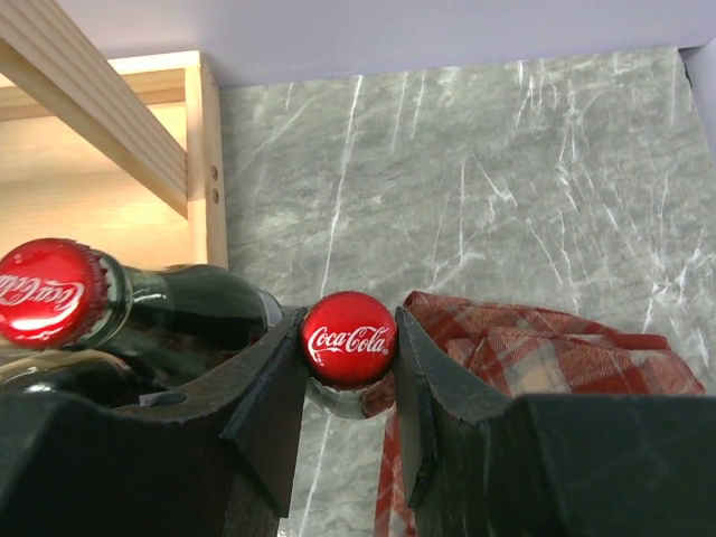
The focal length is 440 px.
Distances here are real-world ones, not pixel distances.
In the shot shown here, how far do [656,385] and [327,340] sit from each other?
318mm

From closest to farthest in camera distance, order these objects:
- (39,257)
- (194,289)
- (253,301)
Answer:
(39,257) < (194,289) < (253,301)

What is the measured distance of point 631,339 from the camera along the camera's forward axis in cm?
35.1

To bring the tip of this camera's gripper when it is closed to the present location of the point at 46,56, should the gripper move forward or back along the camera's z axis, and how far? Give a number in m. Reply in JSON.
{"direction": "forward", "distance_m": 0.049}

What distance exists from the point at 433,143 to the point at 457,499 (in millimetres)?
394

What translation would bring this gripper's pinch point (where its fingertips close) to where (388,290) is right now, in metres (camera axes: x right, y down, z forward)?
(0.025, 0.003, 0.242)

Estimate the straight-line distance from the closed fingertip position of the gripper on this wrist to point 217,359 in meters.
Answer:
0.065

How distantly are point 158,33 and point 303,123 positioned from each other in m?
0.141

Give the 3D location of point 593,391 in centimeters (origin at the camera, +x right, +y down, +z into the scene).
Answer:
(17.3, 9.5, 33.3)

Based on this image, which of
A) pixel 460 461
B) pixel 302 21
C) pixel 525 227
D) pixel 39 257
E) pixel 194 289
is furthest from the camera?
pixel 525 227

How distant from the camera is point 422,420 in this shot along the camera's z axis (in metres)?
0.079

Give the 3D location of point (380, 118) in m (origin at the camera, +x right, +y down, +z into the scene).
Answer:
(0.014, -0.144, 0.427)

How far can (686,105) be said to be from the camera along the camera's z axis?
0.433m

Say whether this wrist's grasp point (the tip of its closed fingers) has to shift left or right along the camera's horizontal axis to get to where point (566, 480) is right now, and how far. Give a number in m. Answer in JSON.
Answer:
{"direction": "right", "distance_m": 0.019}

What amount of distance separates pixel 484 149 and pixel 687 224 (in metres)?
0.200

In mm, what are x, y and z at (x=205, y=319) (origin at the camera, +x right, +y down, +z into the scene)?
(-61, 20, 166)

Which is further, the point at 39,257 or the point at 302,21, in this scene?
the point at 302,21

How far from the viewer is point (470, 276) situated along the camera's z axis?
0.394 m

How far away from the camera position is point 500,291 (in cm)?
39.1

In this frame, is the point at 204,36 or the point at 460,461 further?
the point at 204,36

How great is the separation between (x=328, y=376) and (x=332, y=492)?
0.279 m

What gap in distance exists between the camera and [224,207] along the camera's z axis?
398 millimetres

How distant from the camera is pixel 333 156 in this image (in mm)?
419

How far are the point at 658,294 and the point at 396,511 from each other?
0.294m

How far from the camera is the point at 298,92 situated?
43.3 cm

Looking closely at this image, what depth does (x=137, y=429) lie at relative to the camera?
1.69 inches
